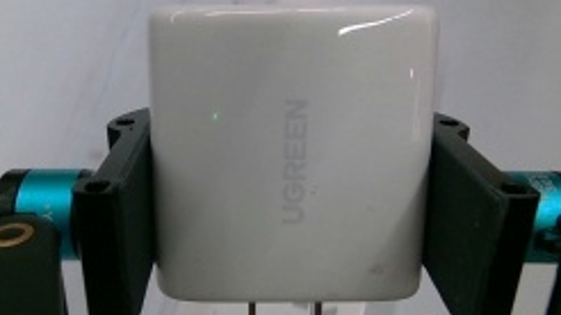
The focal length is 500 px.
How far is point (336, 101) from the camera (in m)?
0.085
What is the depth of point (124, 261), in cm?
7.4
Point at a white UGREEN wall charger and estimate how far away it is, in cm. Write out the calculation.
Pixel: (293, 87)
Edges: (294, 10), (294, 300)
Apparent size = 300 - 10 = 290 px
True size ≈ 5.2 cm
Distance = focal length · true size / apparent size = 500 · 5.2 / 290 = 9.0 cm
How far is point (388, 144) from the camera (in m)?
0.087
